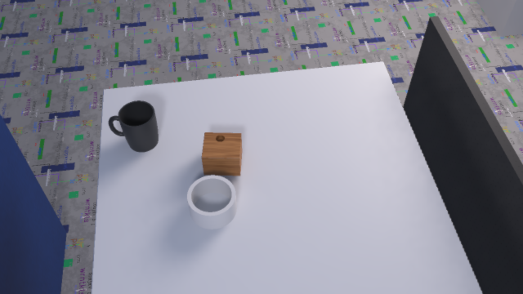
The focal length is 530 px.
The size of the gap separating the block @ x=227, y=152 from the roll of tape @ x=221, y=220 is 0.03 m.
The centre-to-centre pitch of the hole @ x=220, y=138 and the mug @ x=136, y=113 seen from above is 0.17 m.
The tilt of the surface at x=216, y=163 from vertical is 0 degrees.
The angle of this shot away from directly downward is 39 degrees.
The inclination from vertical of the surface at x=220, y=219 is 0 degrees.
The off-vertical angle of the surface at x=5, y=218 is 0 degrees.
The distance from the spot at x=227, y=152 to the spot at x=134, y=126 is 0.19 m.
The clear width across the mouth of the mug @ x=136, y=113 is 0.07 m.
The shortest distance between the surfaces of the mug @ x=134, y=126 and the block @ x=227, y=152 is 0.10 m.
